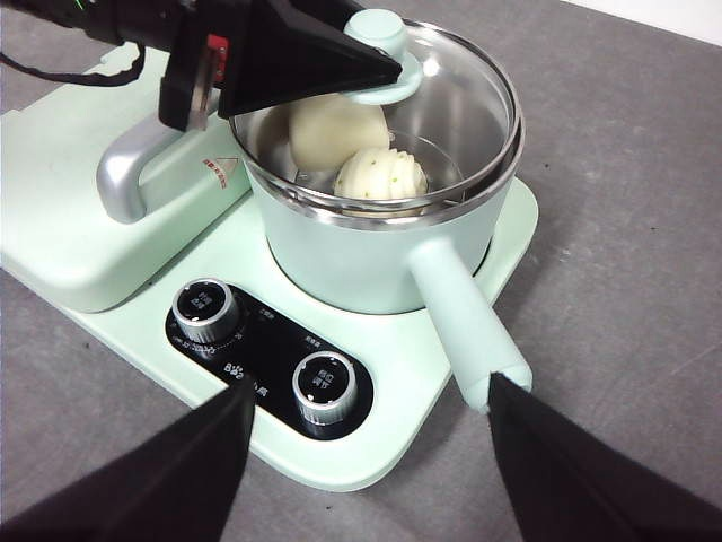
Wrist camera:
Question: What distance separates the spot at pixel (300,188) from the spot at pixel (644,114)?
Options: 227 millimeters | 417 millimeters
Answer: 417 millimeters

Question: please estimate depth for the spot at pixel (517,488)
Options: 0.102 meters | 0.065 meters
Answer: 0.102 meters

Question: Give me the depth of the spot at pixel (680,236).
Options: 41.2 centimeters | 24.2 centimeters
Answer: 41.2 centimeters

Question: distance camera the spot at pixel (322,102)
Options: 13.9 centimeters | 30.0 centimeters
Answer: 30.0 centimeters

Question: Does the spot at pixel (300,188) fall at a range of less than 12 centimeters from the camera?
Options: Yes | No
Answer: No

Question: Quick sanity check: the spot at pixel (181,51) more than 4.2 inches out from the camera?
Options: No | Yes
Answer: Yes

